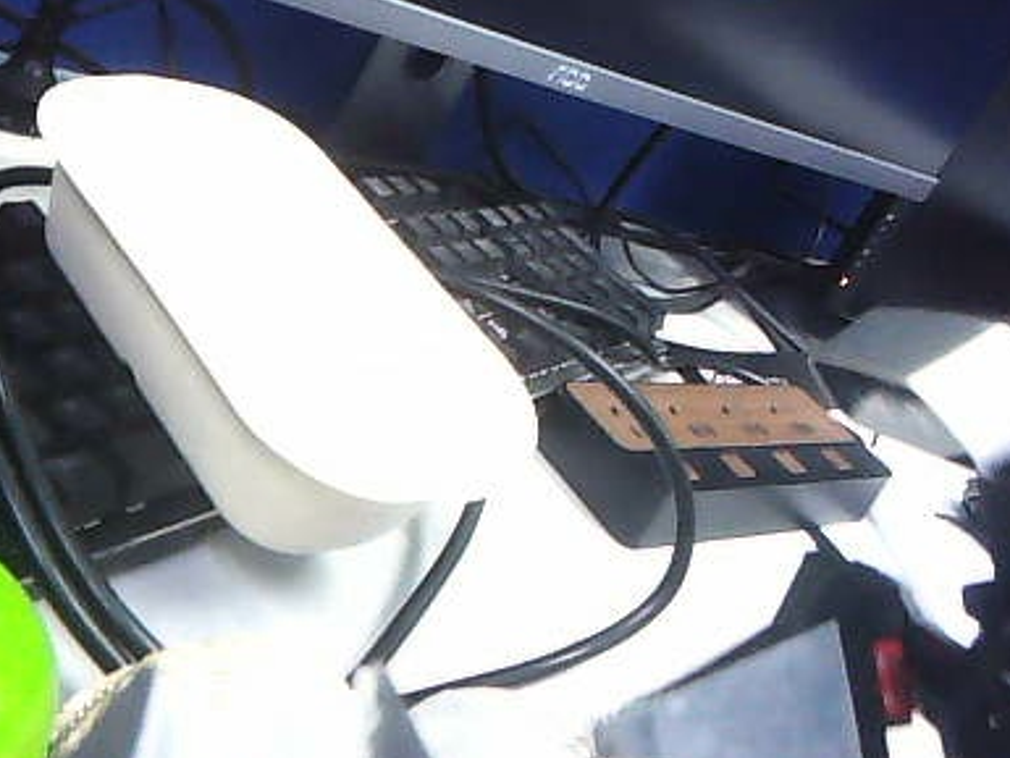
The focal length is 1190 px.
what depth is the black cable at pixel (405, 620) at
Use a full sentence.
The black cable at pixel (405, 620) sits 37.5 centimetres from the camera.
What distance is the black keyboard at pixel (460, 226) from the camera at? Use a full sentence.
Judging by eye, the black keyboard at pixel (460, 226) is 57.3 centimetres from the camera.
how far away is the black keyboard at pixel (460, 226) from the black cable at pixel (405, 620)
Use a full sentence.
Taking depth into account, the black cable at pixel (405, 620) and the black keyboard at pixel (460, 226) are 23.4 centimetres apart.
